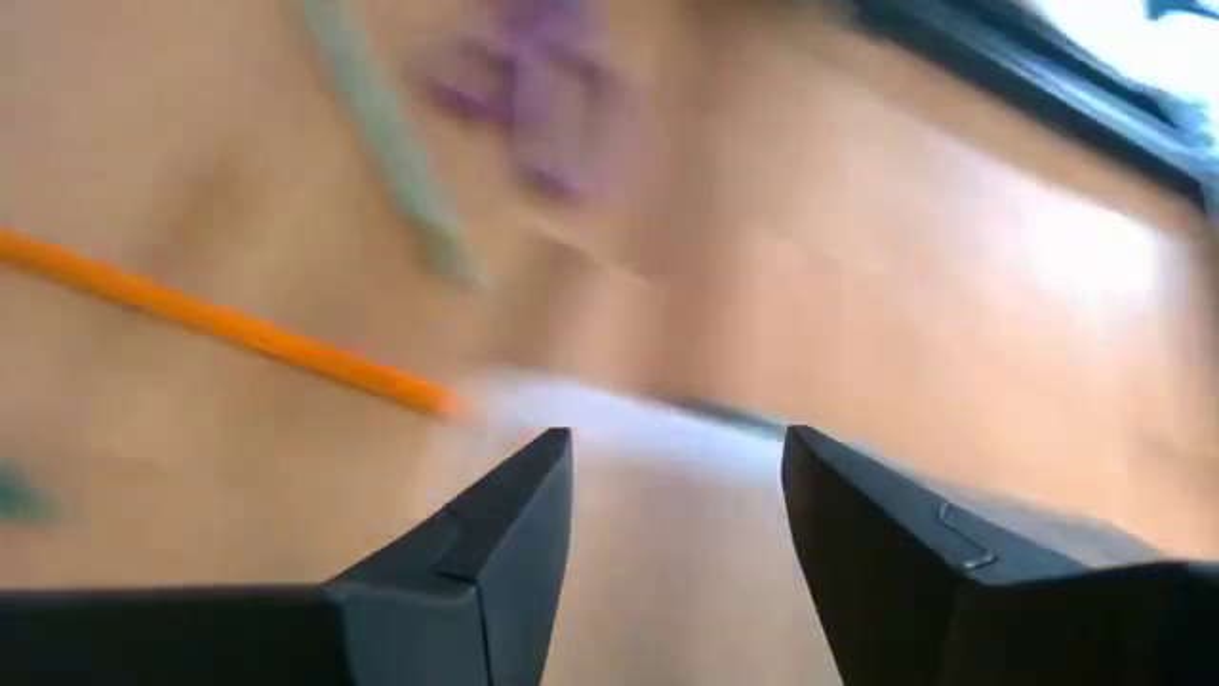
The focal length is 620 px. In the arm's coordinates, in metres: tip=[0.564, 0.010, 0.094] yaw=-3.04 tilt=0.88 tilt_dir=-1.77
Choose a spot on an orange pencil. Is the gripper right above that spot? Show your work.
Orange pencil: pixel (44, 258)
Spot straight below the gripper: (551, 534)
Error right in the picture ≈ -0.144 m
Error up in the picture ≈ 0.062 m
Picture right, in the arm's axes = (cos(yaw), sin(yaw)) = (cos(-3.04), sin(-3.04)) = (-0.995, -0.101)
Picture up, in the arm's axes = (-sin(yaw), cos(yaw)) = (0.101, -0.995)
Move = error right · picture right + error up · picture up = -0.144 · (-0.995, -0.101) + 0.062 · (0.101, -0.995) = (0.150, -0.047) m
Target = tip + move = (0.564, 0.010) + (0.150, -0.047) = (0.714, -0.037) m
Distance to move = √(0.150² + (-0.047)²) = 0.157 m
Lined up (within 0.02 m)? 0.157 ≥ 0.02, so no
